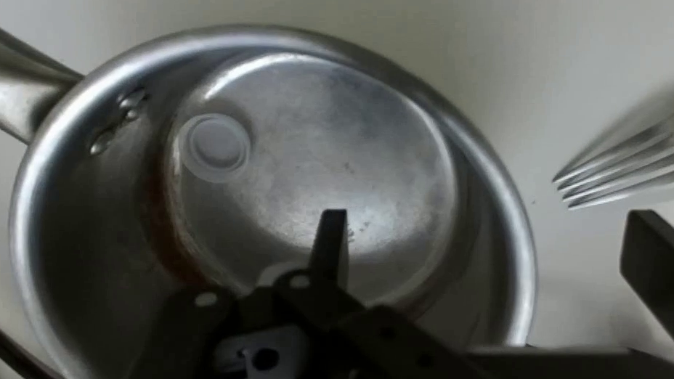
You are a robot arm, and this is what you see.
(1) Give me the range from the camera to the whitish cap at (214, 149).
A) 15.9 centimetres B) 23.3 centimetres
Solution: B)
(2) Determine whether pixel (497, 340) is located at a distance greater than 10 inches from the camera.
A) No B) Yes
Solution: A)
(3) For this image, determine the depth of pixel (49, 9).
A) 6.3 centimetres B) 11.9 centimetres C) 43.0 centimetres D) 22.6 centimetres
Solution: D)
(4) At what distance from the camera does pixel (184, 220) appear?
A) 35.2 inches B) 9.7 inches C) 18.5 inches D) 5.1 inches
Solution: B)
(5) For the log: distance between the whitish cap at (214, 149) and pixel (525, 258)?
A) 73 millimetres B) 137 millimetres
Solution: B)
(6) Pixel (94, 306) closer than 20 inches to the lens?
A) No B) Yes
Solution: B)
